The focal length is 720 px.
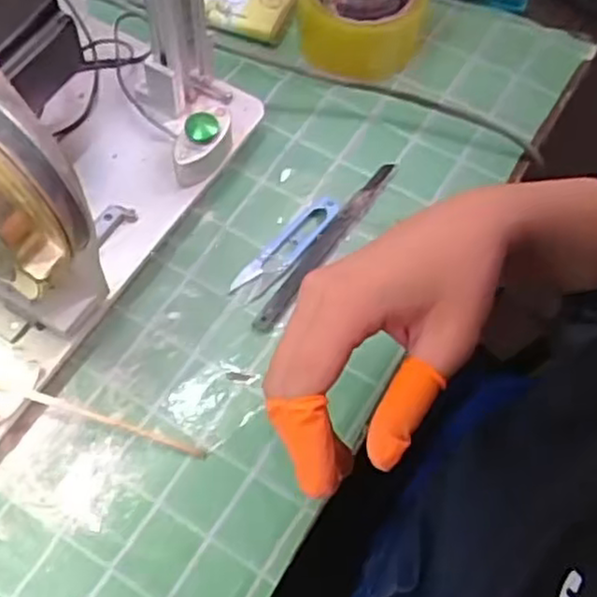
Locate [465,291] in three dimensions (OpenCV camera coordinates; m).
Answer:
(0.077, -0.002, 0.346)

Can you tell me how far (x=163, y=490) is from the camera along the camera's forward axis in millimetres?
434

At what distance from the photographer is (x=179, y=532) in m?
0.42

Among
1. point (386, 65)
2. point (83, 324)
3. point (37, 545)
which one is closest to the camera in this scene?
point (37, 545)

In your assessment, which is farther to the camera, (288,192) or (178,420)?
(288,192)

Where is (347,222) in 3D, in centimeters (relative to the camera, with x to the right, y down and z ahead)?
(3.3, -5.2, 52.8)

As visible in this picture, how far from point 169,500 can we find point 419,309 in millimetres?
202

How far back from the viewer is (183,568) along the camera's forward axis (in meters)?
0.41

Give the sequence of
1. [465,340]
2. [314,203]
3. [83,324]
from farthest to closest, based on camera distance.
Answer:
1. [314,203]
2. [83,324]
3. [465,340]

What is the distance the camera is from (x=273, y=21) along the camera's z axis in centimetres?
61.3

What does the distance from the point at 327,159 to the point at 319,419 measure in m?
0.28

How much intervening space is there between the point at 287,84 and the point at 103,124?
0.15 m

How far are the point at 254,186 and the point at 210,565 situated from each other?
0.27 meters

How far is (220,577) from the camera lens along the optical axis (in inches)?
16.11

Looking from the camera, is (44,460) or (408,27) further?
(408,27)

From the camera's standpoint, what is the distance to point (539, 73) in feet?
2.02

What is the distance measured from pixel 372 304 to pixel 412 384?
0.04 metres

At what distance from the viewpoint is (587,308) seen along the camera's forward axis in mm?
435

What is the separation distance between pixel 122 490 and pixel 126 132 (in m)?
0.26

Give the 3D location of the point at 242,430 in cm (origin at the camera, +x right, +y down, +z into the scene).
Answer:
(-3.6, 8.4, 45.4)

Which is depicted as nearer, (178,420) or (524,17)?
(178,420)

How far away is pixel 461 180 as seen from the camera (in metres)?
0.56

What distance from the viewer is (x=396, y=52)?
587 mm
